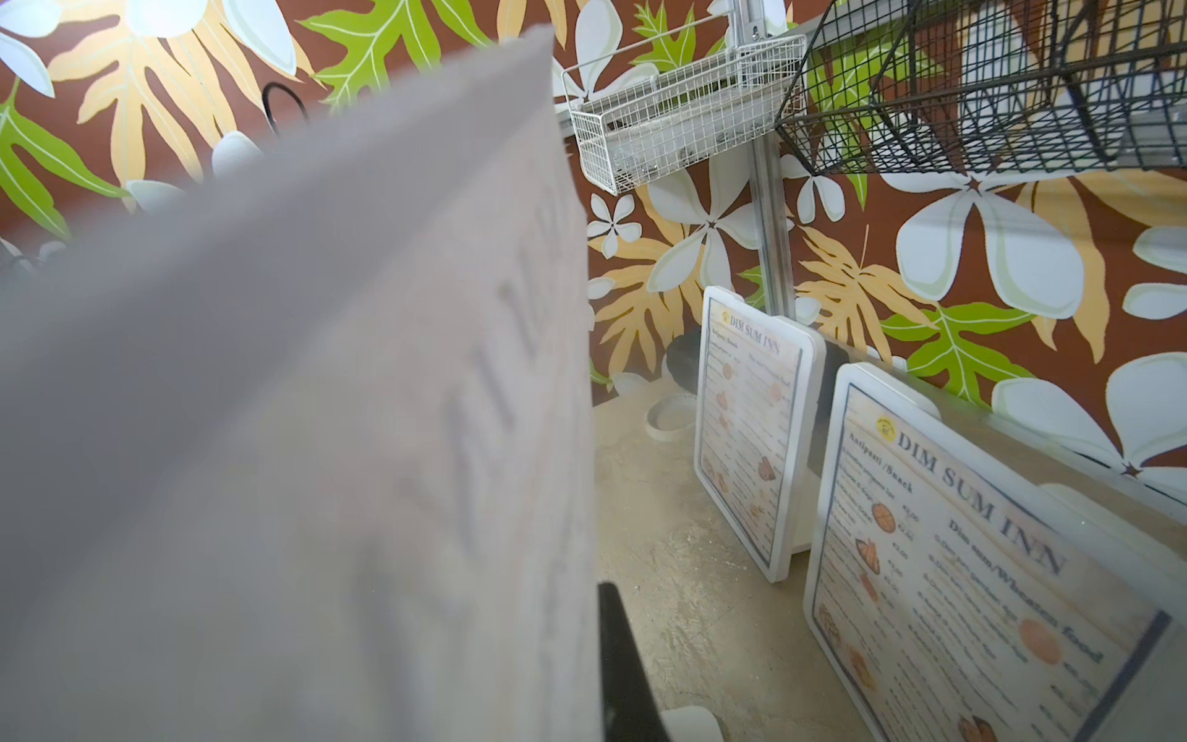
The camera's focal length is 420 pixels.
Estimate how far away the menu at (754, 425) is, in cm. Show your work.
Actual size ≈ 21.4 cm
Endpoints: (747, 545), (762, 313)
Size in the image = √((762 - 747)² + (545 - 313)²) = 232 px
Depth = focal length · actual size / size in the image = 420 · 21.4 / 232 = 38.7 cm
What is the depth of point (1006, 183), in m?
0.383
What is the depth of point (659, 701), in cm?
33.1
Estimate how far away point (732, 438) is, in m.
0.411
